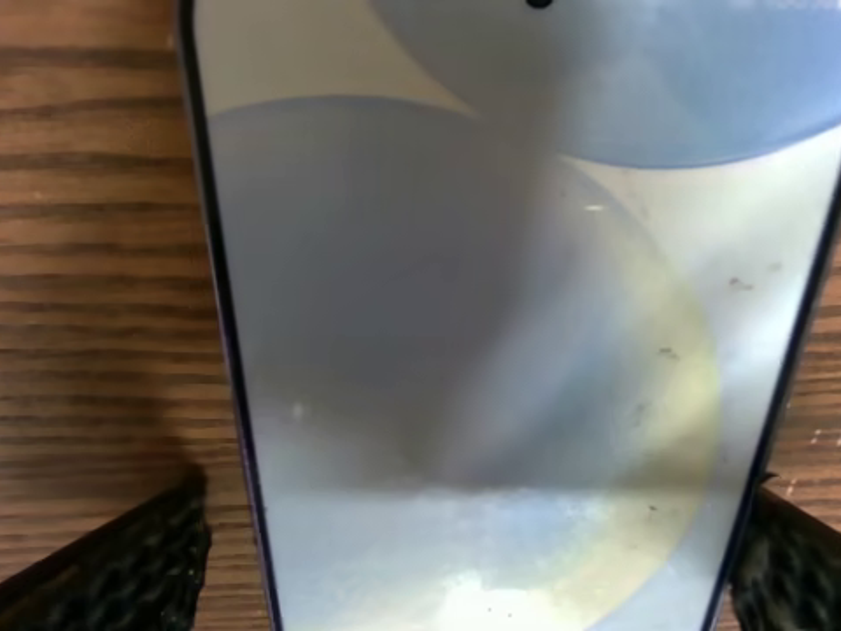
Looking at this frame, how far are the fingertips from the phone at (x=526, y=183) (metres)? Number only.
0.058
